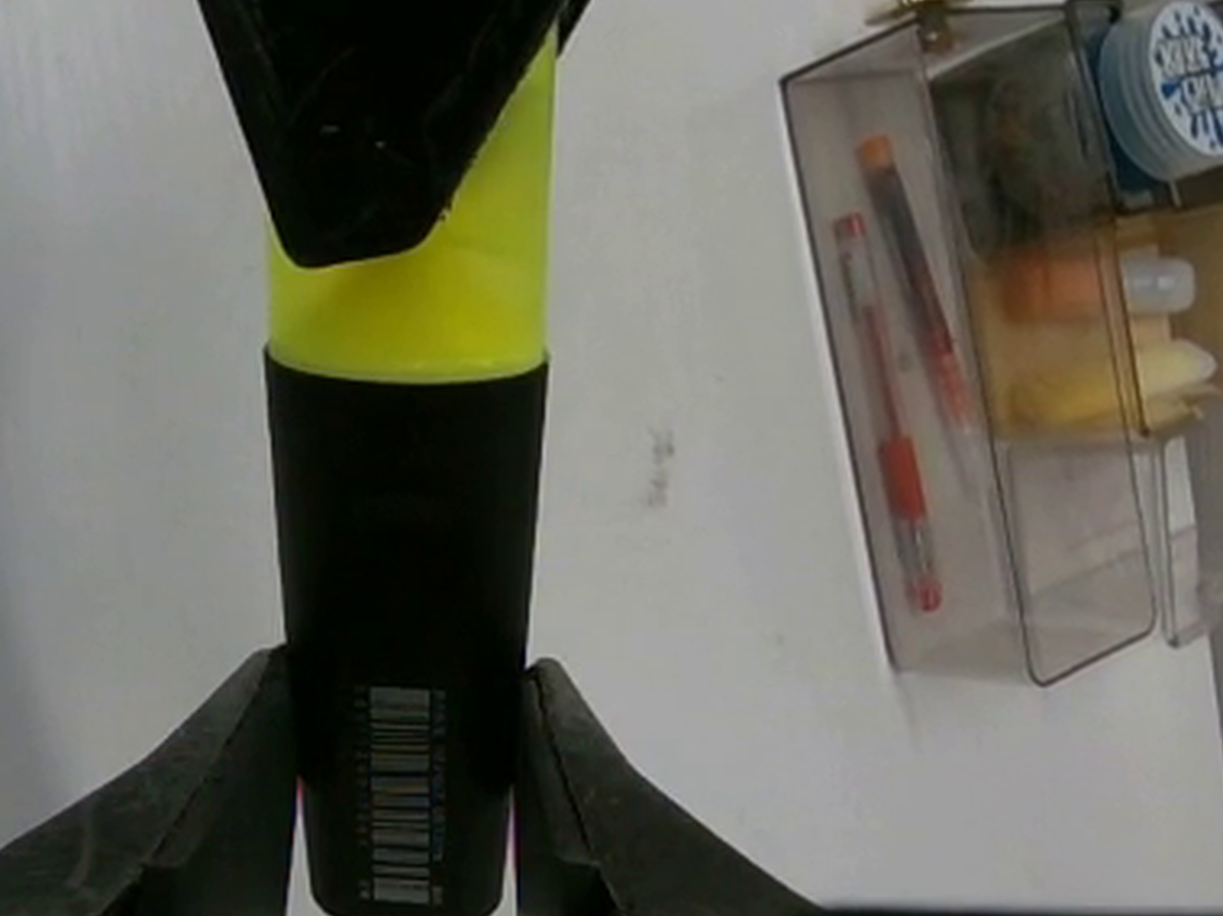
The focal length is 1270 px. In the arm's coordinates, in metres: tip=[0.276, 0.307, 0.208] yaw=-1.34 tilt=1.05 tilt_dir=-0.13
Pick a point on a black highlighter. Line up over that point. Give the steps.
Black highlighter: at (404, 566)
Spot straight below the gripper: (404, 685)
Gap right in the image ≈ -0.010 m
Gap up in the image ≈ 0.013 m
Image right, in the arm's axes = (cos(yaw), sin(yaw)) = (cos(-1.34), sin(-1.34)) = (0.229, -0.973)
Image up, in the arm's axes = (-sin(yaw), cos(yaw)) = (0.973, 0.229)
Move = gap right × image right + gap up × image up = -0.010 × (0.229, -0.973) + 0.013 × (0.973, 0.229) = (0.010, 0.013) m
Target = tip + move = (0.276, 0.307) + (0.010, 0.013) = (0.286, 0.320) m
Length of the move = √(0.010² + 0.013²) = 0.016 m
Already lined up (within 0.02 m)? 0.016 < 0.02, so yes
